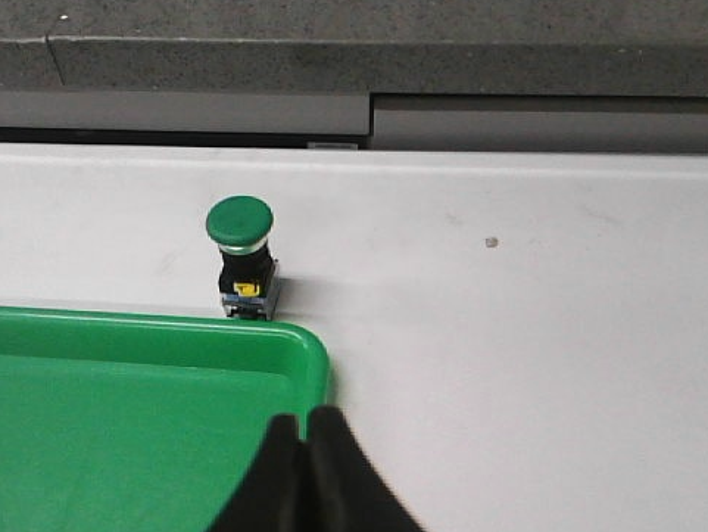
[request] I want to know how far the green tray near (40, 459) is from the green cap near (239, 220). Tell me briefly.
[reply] Just about 0.170 meters.
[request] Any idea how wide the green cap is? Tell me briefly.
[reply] Approximately 0.036 meters.
